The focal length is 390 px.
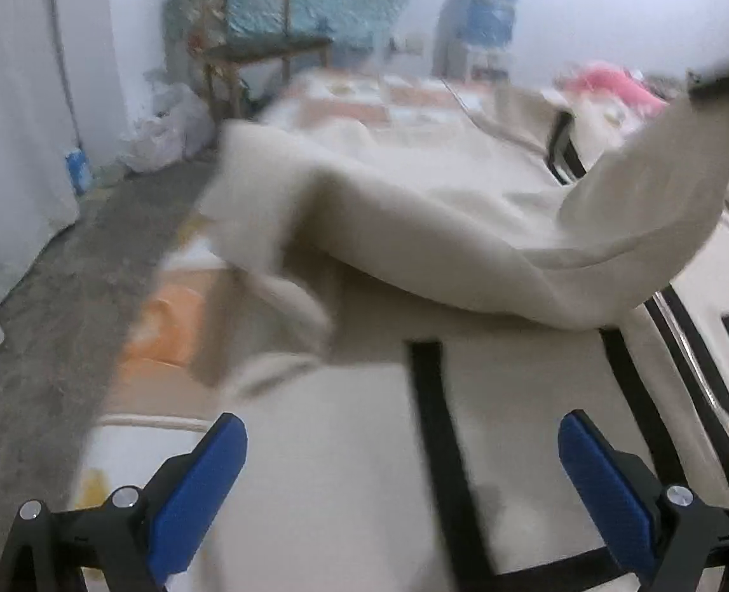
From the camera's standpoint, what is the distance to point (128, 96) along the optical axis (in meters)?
1.24

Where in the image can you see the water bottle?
(483, 13)

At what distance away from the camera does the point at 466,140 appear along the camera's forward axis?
0.34m

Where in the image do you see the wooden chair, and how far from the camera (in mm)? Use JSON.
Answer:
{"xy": [255, 39], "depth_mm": 1320}

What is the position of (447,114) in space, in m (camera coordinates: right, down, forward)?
(0.101, -0.233, 0.455)

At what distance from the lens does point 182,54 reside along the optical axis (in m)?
1.47

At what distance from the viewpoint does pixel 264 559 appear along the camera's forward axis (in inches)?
4.46

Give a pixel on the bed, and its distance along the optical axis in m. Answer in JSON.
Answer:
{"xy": [375, 96], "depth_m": 0.486}

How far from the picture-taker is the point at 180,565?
2.40 inches

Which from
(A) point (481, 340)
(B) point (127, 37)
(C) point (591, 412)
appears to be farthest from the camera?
(B) point (127, 37)

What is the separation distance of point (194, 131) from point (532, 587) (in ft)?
5.34

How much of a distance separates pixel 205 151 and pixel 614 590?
5.435 feet

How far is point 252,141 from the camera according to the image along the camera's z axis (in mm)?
199

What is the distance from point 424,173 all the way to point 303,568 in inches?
11.05

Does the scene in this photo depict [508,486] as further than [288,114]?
No

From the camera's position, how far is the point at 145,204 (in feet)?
3.80

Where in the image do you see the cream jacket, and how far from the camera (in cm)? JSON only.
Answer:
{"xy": [337, 540], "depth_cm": 11.8}

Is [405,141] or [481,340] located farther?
[405,141]

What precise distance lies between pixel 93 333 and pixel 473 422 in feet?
3.13

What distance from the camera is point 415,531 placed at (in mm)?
121

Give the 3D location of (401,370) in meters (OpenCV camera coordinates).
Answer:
(0.016, 0.032, 0.167)
